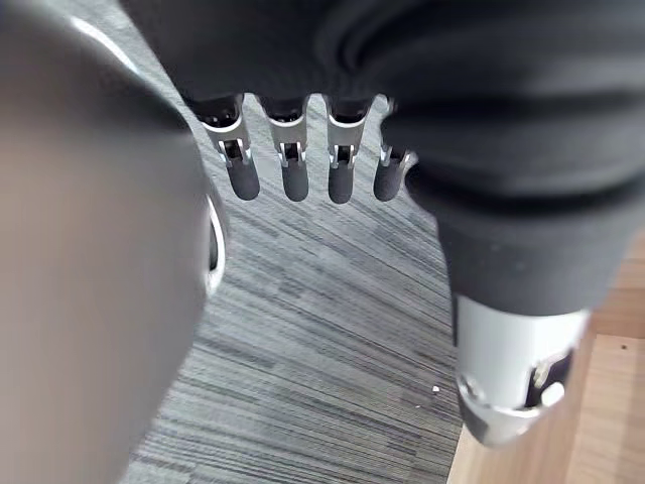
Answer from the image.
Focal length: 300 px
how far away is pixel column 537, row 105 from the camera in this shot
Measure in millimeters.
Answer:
34 mm
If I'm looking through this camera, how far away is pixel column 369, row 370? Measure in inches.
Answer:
26.9 in
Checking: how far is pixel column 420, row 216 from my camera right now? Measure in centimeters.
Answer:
78.7 cm
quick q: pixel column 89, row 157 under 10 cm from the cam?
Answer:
Yep
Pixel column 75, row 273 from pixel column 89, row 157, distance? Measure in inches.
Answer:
1.0 in
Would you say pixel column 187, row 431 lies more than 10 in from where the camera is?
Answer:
Yep
